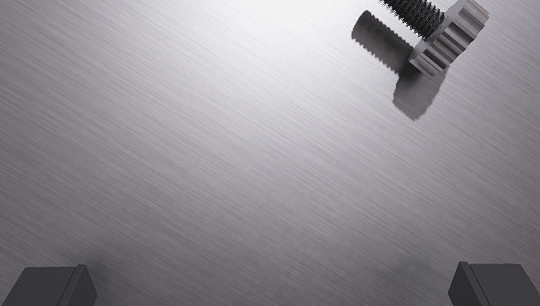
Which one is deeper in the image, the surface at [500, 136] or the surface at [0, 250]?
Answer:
the surface at [500, 136]
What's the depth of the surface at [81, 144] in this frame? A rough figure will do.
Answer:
120 mm
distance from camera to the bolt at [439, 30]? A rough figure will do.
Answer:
118 mm
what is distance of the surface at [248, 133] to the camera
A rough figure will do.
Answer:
126 mm
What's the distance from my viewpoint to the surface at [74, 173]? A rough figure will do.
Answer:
119 mm
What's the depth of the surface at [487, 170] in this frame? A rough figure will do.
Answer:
134 mm
